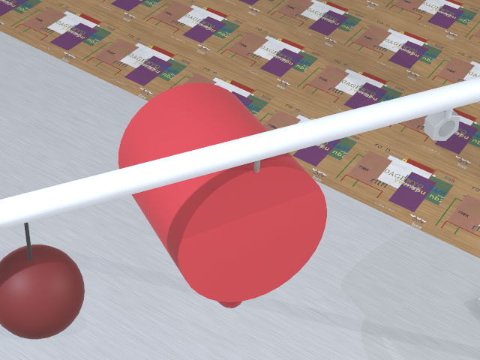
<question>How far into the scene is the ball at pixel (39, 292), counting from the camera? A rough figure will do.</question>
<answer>398 millimeters</answer>
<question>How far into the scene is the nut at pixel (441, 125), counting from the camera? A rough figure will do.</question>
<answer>475 millimeters</answer>
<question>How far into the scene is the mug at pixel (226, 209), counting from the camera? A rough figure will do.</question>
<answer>438 millimeters</answer>
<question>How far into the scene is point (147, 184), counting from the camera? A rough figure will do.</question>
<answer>398 millimeters</answer>
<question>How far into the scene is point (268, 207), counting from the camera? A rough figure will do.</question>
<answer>449 millimeters</answer>
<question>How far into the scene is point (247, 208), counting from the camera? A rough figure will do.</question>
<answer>444 millimeters</answer>
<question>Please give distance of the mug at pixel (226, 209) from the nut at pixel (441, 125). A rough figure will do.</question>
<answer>124 millimeters</answer>
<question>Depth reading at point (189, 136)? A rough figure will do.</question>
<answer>463 millimeters</answer>
